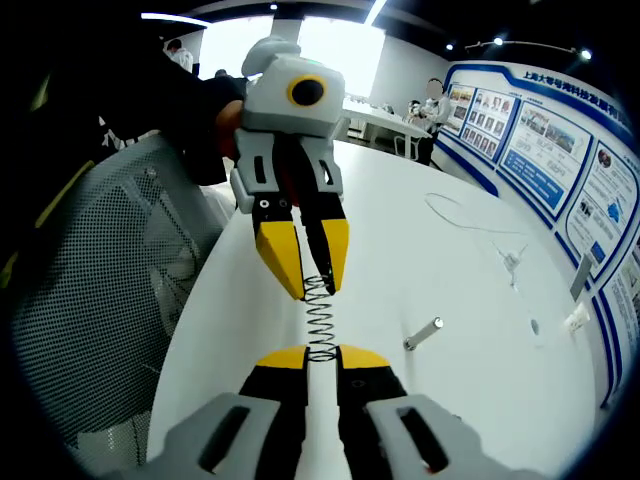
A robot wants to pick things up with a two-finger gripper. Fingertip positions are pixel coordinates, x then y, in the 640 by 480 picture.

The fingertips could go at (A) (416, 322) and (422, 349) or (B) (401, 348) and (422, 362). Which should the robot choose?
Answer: A

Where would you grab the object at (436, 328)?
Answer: [[405, 314], [438, 355]]

